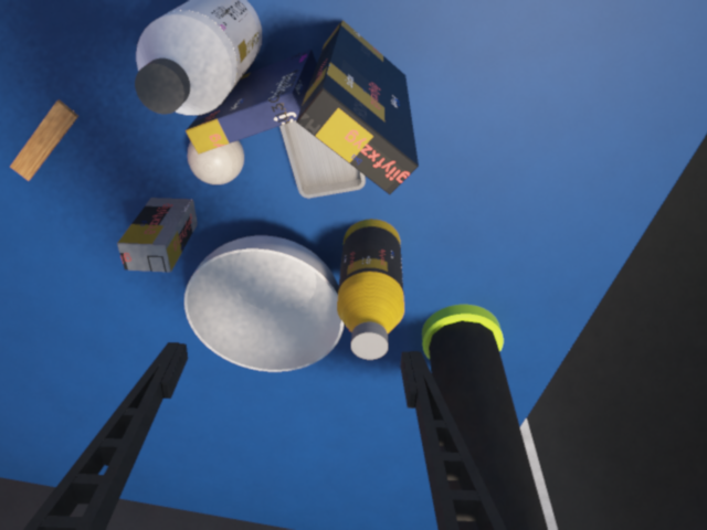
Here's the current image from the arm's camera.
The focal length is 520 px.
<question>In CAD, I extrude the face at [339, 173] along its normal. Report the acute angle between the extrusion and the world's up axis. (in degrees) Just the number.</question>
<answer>0</answer>
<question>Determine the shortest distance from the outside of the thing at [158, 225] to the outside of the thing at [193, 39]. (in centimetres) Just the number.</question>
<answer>14</answer>
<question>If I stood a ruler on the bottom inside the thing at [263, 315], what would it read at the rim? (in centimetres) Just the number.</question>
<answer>6</answer>
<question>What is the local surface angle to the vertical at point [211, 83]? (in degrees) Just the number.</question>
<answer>32</answer>
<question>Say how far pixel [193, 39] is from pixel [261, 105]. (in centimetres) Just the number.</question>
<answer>6</answer>
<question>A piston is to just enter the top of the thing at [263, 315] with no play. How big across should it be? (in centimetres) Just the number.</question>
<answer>16</answer>
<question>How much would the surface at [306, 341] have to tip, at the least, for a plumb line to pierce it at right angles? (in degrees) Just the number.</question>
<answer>66</answer>
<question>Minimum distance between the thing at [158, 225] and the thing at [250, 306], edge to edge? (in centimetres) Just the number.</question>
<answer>2</answer>
